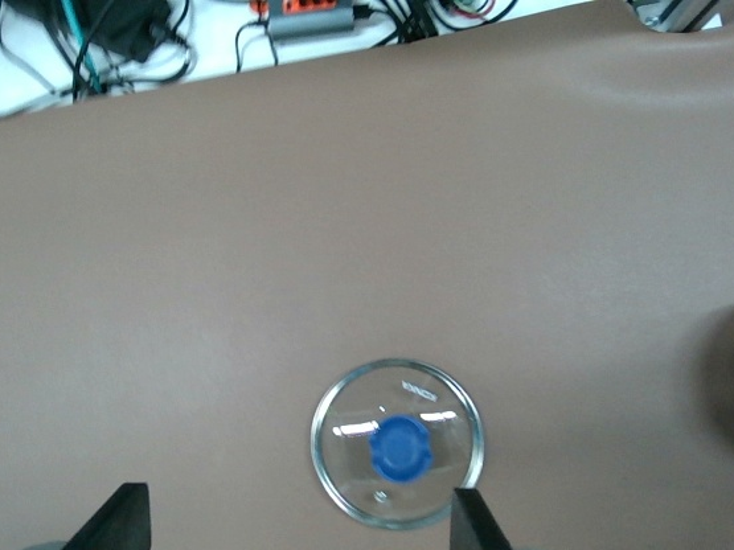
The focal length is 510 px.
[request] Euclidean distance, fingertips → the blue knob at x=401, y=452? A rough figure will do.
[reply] ~32 centimetres
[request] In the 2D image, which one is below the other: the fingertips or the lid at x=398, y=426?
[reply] the fingertips
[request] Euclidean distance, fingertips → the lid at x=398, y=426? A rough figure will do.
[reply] ~32 centimetres
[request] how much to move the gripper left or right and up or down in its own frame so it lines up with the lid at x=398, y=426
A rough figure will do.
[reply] right: 7 centimetres and down: 6 centimetres
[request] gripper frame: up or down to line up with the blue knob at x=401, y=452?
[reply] down
